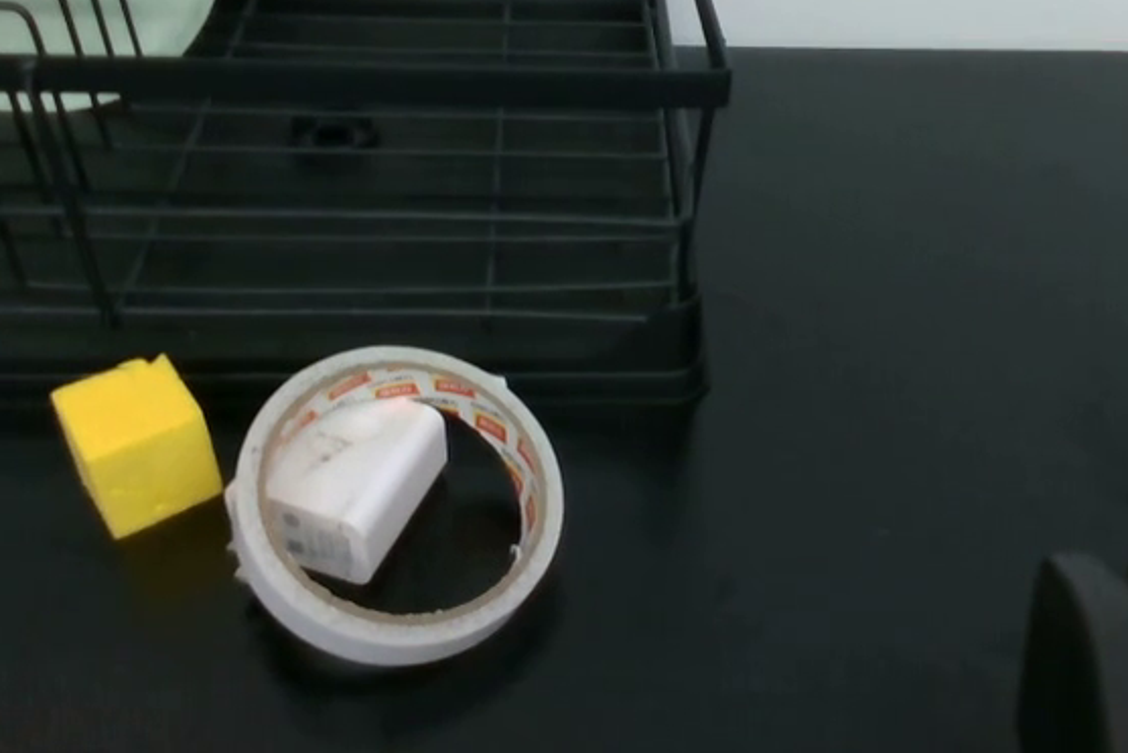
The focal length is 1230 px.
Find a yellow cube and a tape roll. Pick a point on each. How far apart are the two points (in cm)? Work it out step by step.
Yellow cube: at (136, 433), depth ≈ 38.5 cm
Tape roll: at (343, 630), depth ≈ 34.8 cm
Difference across the image ≈ 8.9 cm
Depth difference = 38.5 - 34.8 = 3.7 cm
Total distance = √(difference across the image² + depth difference²) = √(8.9² + 3.7²) = 9.6 cm
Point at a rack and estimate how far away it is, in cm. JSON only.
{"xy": [457, 165], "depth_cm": 55.1}
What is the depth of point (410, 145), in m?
0.56
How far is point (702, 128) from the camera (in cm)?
43.6
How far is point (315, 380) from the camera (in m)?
0.39
